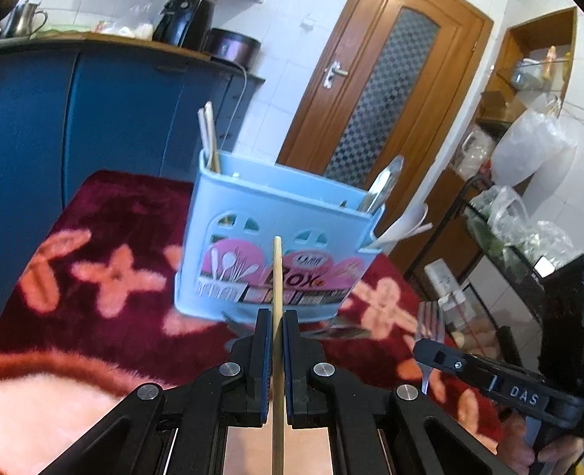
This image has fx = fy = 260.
The spot at pixel (x=460, y=185) and the spot at pixel (x=128, y=105) differ in depth, and the closer of them is the spot at pixel (x=128, y=105).
The z-distance from the camera to the spot at pixel (x=227, y=289) is 22.4cm.
The picture puts the spot at pixel (x=358, y=160) at a depth of 151.3cm.
The depth at the spot at pixel (x=349, y=31) is 115.0cm.
